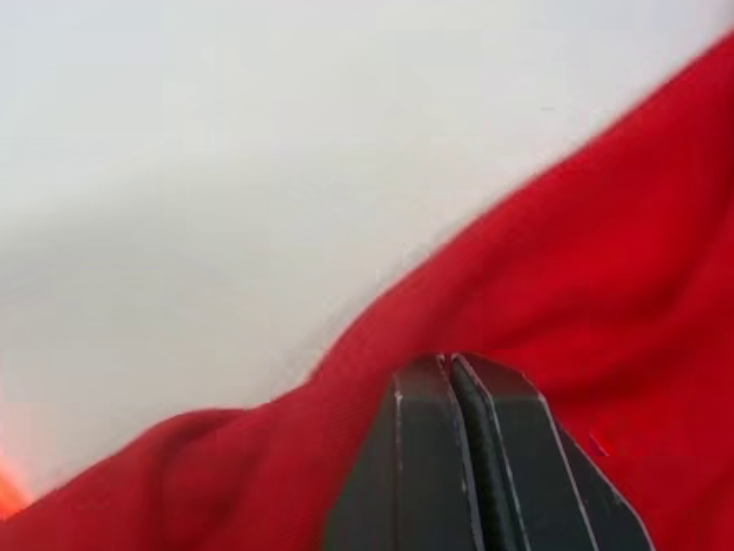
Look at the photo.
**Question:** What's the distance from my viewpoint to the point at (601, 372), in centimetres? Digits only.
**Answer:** 9.8

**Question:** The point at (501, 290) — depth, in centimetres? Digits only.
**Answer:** 10.1

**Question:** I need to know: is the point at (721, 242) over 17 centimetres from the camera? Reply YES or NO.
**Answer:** NO

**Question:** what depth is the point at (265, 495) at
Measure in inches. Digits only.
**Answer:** 3.3

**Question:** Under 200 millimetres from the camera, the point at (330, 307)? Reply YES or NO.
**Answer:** YES

